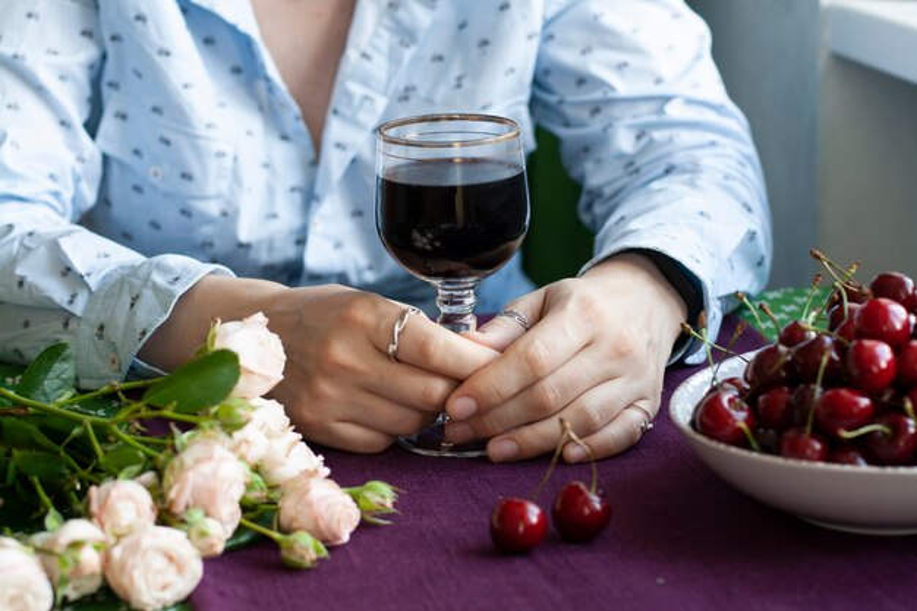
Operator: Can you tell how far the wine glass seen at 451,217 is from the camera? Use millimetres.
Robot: 841 mm
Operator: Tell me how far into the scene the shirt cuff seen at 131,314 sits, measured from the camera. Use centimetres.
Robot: 95.0 cm
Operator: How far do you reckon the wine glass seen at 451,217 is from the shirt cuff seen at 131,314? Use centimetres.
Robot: 18.9 cm
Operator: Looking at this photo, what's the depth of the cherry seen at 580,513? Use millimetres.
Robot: 761 mm
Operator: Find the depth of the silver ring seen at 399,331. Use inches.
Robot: 33.8 in
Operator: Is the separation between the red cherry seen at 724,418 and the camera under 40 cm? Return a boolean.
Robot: False
